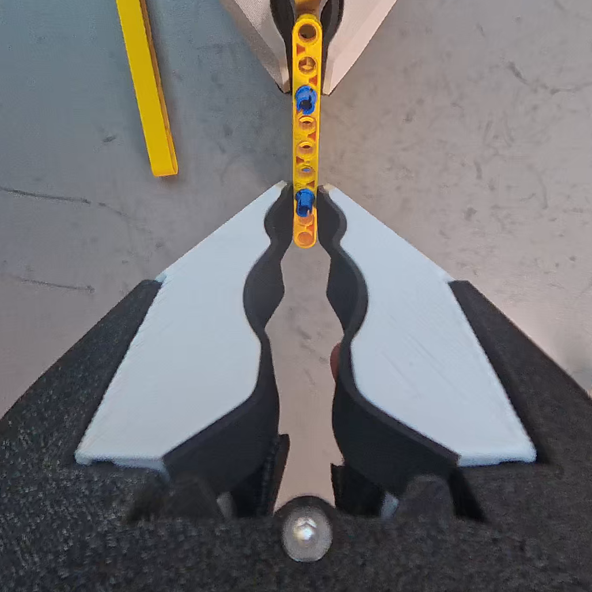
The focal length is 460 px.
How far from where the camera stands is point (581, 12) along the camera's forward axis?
15.2 cm

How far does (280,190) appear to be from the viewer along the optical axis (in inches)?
4.99

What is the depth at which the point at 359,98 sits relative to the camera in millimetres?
165

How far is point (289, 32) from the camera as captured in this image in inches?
5.02

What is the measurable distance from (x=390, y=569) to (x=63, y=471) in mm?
43

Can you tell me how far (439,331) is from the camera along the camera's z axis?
0.084m

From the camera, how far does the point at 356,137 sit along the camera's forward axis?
0.562ft

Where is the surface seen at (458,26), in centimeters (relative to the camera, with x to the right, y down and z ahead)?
(5.9, -9.9, 15.4)

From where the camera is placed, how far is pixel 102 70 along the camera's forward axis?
162mm

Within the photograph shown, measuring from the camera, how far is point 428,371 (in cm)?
7.7

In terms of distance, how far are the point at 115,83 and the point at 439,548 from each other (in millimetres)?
174

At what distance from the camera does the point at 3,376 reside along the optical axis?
0.705 ft

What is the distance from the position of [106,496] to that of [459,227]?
0.161 m

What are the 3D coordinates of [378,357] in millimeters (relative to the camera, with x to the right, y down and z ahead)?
(14, 9, 79)

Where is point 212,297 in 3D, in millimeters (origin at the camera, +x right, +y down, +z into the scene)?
(-16, -1, 92)
